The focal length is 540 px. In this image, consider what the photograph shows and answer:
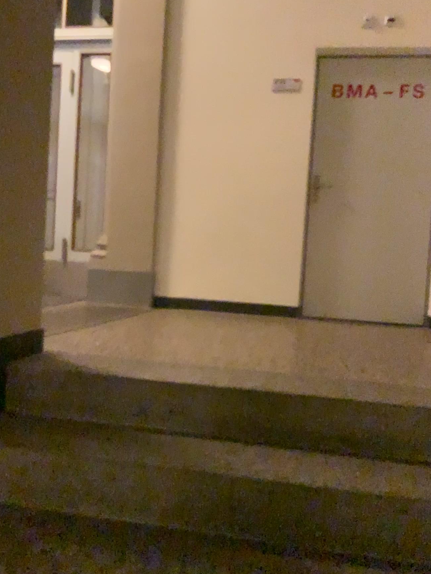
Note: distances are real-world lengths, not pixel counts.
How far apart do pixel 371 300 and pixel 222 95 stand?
1.94 metres

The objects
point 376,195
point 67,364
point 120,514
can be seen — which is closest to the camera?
point 120,514

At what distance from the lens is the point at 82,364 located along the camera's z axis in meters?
1.90

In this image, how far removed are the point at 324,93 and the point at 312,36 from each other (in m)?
0.42

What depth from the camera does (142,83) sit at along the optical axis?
4.12 m

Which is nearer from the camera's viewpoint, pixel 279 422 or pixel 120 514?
pixel 120 514

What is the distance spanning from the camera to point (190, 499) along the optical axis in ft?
4.73

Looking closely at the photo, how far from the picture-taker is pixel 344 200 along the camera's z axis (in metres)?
4.09

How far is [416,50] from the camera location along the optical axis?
384 centimetres

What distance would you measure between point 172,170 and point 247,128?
0.66 m

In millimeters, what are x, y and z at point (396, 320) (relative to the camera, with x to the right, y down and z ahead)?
(1362, 248, 4033)

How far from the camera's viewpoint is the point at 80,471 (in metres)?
1.48

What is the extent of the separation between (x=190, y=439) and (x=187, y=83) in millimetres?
3263

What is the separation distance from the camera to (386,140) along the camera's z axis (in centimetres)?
402

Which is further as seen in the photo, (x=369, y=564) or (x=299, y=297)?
(x=299, y=297)

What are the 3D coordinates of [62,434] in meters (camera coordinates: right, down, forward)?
(-0.45, 0.44, 1.60)

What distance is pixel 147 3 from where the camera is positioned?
410 centimetres

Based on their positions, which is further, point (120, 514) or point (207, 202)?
point (207, 202)

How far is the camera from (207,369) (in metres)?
1.98

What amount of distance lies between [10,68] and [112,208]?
8.08 feet

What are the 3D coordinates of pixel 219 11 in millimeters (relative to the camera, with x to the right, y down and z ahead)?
(34, -2123, 4094)

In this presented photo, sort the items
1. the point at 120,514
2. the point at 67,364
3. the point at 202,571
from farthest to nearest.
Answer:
the point at 67,364 > the point at 120,514 > the point at 202,571

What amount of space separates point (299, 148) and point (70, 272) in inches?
91.6
